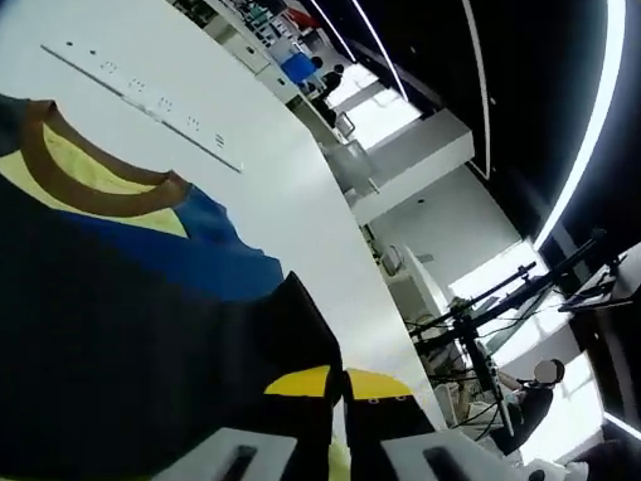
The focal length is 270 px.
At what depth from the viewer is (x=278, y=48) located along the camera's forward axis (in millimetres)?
2082

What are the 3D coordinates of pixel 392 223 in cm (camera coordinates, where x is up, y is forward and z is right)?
(34.1, 505.6, 139.7)

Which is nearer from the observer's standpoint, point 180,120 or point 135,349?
point 135,349

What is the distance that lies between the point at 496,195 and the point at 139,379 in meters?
5.438

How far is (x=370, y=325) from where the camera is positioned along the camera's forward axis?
37.5cm

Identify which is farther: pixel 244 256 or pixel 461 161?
pixel 461 161

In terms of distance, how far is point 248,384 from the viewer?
130 mm

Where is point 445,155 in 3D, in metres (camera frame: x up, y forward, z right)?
(1.418, 3.844, 2.008)

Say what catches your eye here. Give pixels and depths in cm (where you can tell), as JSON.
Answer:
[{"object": "garment", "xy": [107, 326]}, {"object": "brown collar", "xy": [39, 169]}, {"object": "seated person", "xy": [537, 389]}, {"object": "blue panel", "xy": [222, 251], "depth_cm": 18.7}]

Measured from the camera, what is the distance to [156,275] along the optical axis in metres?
0.126

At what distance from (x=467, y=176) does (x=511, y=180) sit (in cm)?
120.0

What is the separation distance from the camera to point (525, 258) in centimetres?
368.0

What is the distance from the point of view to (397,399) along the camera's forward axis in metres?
0.082

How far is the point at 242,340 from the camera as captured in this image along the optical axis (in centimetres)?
14.9

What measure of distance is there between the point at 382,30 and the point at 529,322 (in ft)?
19.113

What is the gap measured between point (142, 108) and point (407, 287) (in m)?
2.315

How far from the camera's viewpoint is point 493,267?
3.957 meters

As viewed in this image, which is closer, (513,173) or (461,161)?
(513,173)
